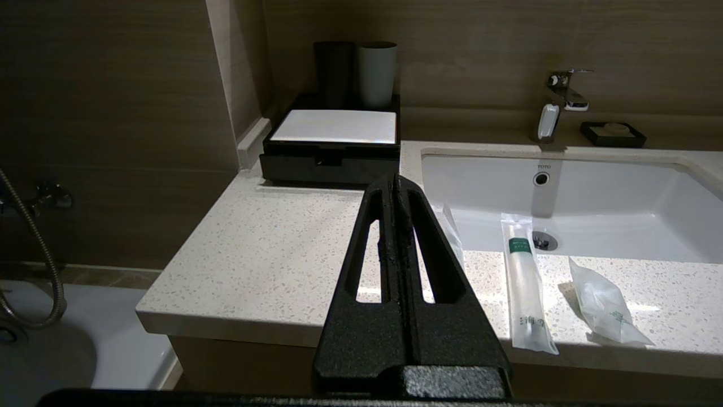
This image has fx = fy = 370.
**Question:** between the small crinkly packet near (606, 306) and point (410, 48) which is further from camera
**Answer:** point (410, 48)

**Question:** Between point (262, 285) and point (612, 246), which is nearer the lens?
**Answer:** point (262, 285)

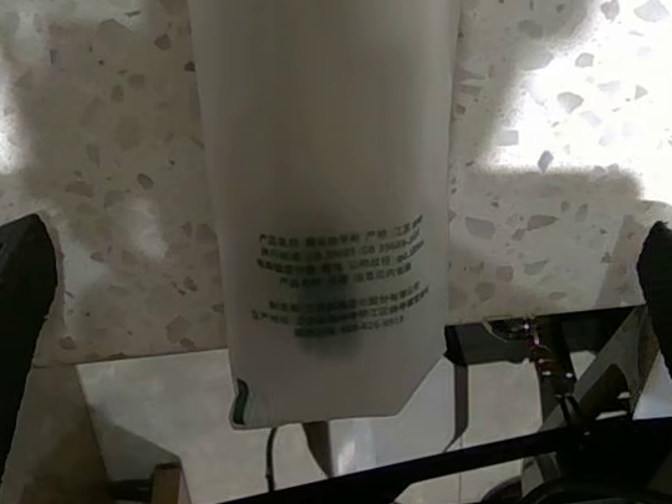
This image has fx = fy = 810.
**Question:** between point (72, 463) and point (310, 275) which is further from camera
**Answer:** point (72, 463)

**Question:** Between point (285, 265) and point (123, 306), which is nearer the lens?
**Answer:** point (285, 265)

